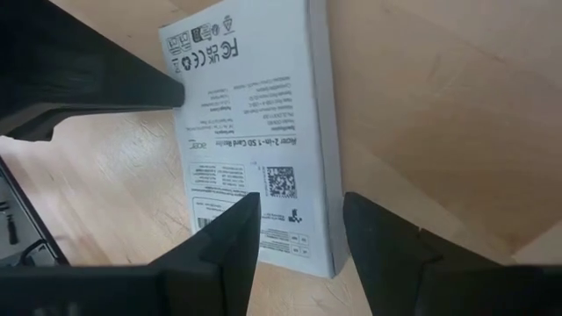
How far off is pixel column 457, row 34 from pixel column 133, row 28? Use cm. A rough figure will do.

17 cm

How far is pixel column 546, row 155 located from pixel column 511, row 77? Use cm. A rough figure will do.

2 cm

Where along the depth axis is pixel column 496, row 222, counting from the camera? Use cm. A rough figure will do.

9 cm

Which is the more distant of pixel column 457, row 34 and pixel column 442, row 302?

pixel column 457, row 34

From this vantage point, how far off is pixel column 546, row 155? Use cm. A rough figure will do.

8 cm

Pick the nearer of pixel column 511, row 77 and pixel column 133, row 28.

pixel column 511, row 77

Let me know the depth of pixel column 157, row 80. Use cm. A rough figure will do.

14 cm

